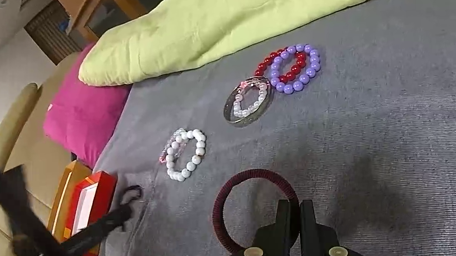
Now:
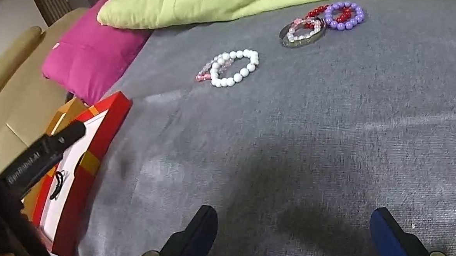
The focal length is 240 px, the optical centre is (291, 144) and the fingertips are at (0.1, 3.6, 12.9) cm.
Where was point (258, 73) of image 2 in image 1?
[203, 167]
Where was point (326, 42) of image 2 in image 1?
[269, 117]
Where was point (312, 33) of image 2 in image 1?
[256, 103]
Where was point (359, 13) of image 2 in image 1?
[312, 62]
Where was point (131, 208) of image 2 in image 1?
out of view
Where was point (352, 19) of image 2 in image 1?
[302, 75]
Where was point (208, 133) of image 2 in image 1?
[165, 242]
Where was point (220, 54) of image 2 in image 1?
[177, 130]
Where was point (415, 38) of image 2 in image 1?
[380, 101]
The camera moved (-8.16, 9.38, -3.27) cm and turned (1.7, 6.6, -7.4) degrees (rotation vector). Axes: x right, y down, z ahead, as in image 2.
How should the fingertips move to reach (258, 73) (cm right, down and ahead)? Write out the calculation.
In image 1: (203, 167)
Lens distortion: small
Without the rotation = (203, 167) rotated by (-1.7, -6.6, 7.4) degrees = (167, 162)
Parallax in x = 167 - 258 = -91 px
Pixels from centre = 167 - 291 = -124 px
Depth = (focal length · move right - pixels from centre · move ahead) / parallax = (240 · (-8.16) - (-124) · (-3.27)) / (-91) = (-1958.4 - 405.48) / (-91) = -2363.88 / (-91) = 26.0 cm
Right of the camera ≈ -3.8 cm
Down from the camera ≈ -7.9 cm
From the fingertips = (right, down, depth) - fingertips = (-3.8, -7.9, 26.0) - (0.1, 3.6, 12.9) = (-3.9, -11.5, 13.1) cm
Between the fingers? no
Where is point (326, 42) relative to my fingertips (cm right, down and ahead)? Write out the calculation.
In image 1: (269, 117)
Lens distortion: small
Without the rotation = (269, 117) rotated by (-1.7, -6.6, 7.4) degrees = (244, 119)
Parallax in x = 244 - 326 = -82 px
Pixels from centre = 244 - 291 = -47 px
Depth = (focal length · move right - pixels from centre · move ahead) / parallax = (240 · (-8.16) - (-47) · (-3.27)) / (-82) = (-1958.4 - 153.69) / (-82) = -2112.09 / (-82) = 25.8 cm
Right of the camera ≈ 4.0 cm
Down from the camera ≈ -11.8 cm
From the fingertips = (right, down, depth) - fingertips = (4.0, -11.8, 25.8) - (0.1, 3.6, 12.9) = (3.9, -15.4, 12.9) cm
Between the fingers? no
